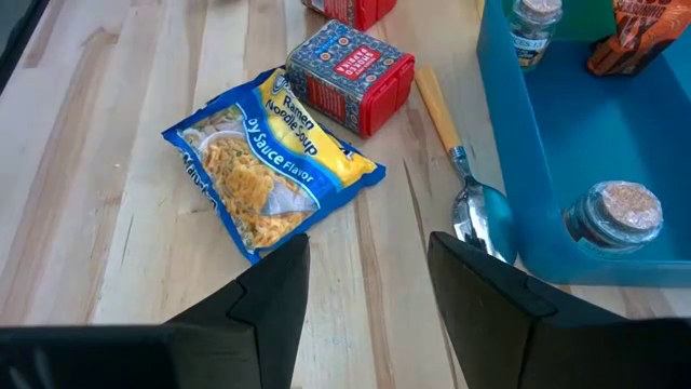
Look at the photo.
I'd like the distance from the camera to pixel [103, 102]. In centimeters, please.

Approx. 32.3 centimeters

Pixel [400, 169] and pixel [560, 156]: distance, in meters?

Approx. 0.127 meters

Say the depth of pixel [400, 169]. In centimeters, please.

Approx. 27.4 centimeters

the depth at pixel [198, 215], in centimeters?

Approx. 26.1 centimeters

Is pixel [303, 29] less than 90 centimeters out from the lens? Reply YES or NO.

YES

